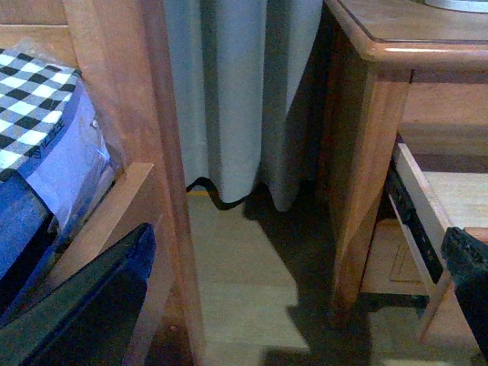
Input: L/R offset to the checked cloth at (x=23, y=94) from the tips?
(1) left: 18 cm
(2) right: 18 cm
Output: (1)
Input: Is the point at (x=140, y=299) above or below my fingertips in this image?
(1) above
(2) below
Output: (2)
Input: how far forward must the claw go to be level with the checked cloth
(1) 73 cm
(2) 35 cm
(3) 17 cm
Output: (3)
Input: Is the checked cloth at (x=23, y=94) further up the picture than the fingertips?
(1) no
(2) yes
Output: (2)
